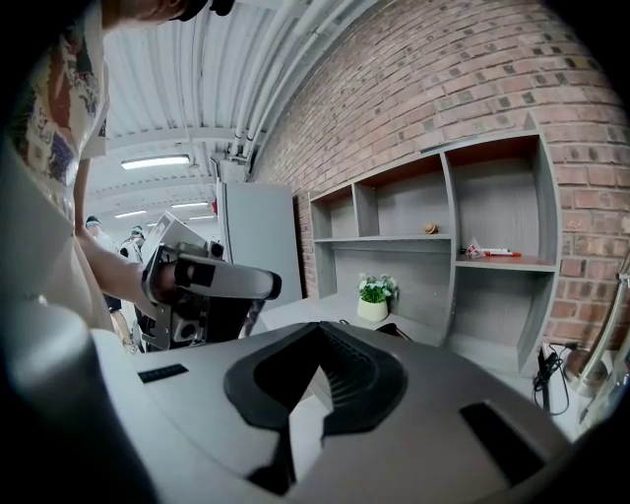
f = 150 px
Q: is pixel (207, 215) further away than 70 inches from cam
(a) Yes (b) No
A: (a) Yes
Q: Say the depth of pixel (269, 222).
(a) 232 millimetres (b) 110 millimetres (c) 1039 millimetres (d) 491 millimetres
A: (c) 1039 millimetres
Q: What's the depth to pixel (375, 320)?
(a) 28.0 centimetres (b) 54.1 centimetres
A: (b) 54.1 centimetres
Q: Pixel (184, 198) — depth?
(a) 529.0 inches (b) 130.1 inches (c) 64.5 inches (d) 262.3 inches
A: (b) 130.1 inches
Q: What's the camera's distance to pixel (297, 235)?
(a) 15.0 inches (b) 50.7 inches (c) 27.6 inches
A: (b) 50.7 inches
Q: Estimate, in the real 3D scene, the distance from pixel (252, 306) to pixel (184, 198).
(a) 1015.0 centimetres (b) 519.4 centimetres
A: (b) 519.4 centimetres
